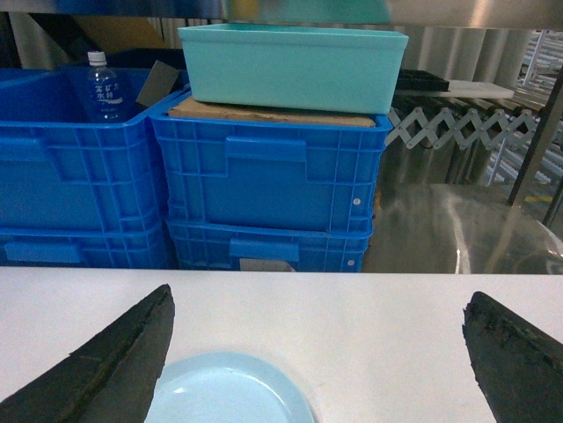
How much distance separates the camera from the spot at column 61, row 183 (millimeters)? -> That's 456 mm.
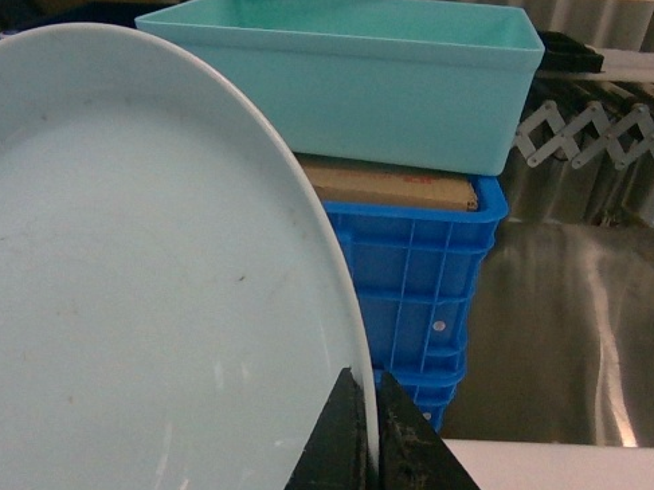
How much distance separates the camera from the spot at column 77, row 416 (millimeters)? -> That's 128 mm.
